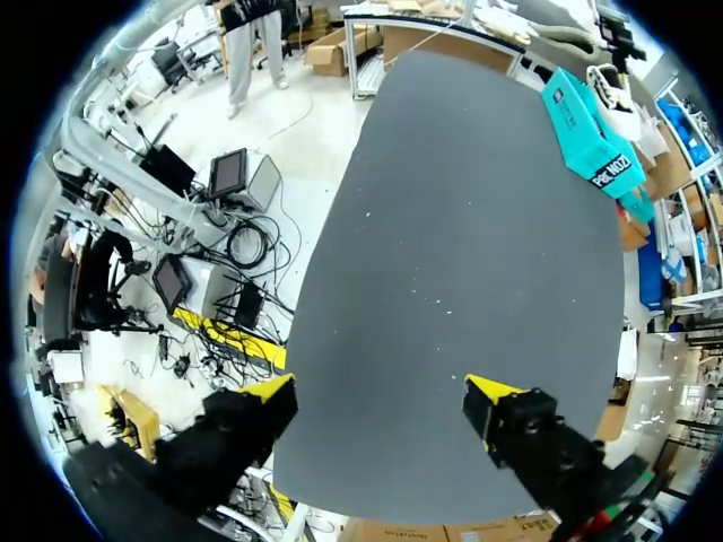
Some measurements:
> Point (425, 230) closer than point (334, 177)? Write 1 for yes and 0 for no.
1
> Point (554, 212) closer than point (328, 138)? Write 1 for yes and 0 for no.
1
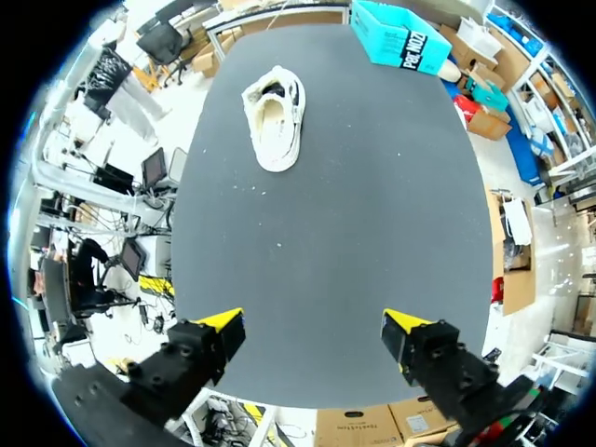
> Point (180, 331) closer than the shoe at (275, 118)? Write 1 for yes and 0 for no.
1
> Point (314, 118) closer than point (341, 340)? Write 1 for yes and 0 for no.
0
